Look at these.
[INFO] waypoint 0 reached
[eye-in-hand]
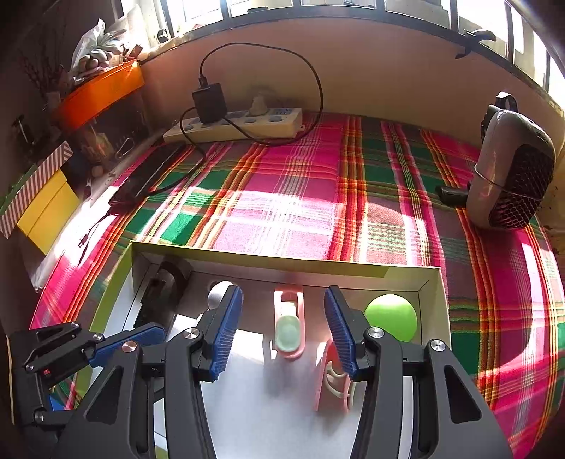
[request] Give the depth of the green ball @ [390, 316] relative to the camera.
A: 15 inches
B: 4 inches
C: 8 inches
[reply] B
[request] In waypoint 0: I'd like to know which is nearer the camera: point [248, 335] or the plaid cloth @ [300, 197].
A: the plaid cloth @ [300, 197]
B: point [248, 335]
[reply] B
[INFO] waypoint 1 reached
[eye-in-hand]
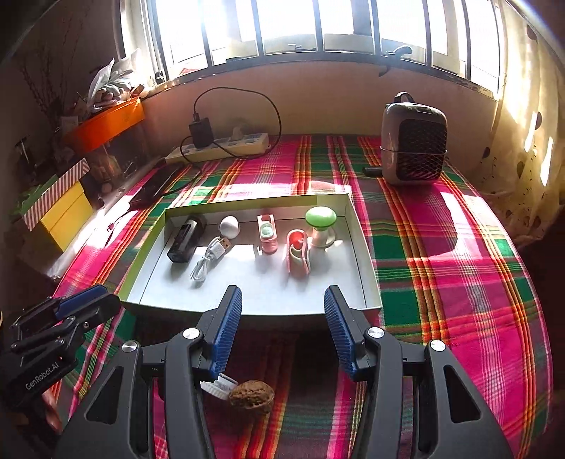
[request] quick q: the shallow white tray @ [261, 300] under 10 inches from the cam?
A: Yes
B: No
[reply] A
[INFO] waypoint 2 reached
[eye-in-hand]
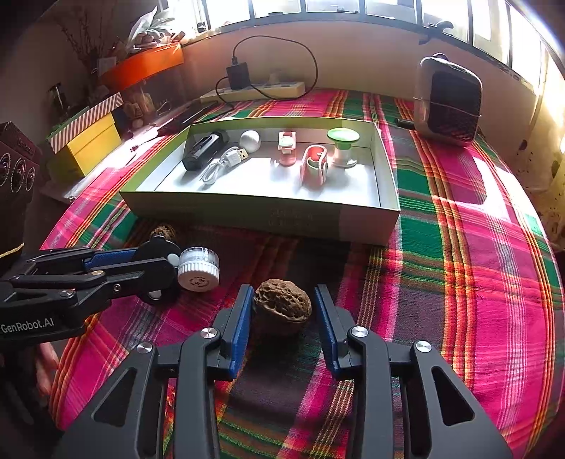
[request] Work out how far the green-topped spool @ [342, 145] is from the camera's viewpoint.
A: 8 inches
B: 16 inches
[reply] A
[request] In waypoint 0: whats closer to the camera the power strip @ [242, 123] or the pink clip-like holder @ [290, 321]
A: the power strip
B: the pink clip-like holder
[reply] B
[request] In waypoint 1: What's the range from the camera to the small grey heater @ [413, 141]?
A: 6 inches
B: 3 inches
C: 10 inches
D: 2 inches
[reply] C
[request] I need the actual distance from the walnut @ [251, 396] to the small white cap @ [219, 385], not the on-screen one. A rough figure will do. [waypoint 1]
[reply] 1 inch
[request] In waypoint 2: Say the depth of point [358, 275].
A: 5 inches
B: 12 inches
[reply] A
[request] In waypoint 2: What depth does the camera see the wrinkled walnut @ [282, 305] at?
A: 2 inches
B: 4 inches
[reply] B
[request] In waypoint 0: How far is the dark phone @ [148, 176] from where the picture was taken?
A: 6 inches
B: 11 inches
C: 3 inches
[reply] B
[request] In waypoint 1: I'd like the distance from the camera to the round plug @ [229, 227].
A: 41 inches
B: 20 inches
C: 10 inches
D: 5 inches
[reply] C
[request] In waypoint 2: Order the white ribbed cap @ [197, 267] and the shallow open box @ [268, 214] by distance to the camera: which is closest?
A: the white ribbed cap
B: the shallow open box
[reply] A
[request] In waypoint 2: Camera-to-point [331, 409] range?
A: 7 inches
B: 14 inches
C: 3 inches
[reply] C
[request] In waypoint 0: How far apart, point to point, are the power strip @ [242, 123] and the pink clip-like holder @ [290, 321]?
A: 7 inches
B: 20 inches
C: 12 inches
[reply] C
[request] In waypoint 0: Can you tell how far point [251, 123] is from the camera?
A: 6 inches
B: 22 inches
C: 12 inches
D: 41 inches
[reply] C
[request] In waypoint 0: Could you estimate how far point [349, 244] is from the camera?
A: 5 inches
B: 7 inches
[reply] B
